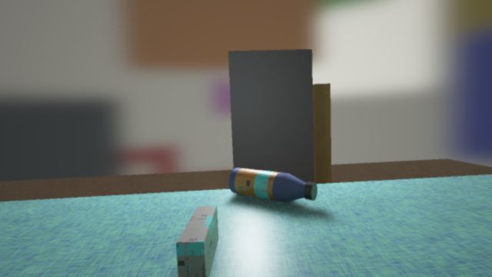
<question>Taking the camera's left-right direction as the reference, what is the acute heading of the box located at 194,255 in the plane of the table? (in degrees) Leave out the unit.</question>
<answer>90</answer>
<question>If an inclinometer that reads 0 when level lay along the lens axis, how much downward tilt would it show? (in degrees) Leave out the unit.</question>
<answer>5</answer>
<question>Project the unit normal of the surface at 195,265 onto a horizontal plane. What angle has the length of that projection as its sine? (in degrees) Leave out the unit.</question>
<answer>90</answer>
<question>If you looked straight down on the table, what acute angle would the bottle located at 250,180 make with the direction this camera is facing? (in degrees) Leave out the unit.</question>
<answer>55</answer>
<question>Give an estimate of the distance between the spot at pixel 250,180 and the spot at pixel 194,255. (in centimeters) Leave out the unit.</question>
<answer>24</answer>
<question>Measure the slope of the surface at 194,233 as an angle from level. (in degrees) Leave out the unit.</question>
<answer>0</answer>
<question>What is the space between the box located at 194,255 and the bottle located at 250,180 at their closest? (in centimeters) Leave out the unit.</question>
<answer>14</answer>
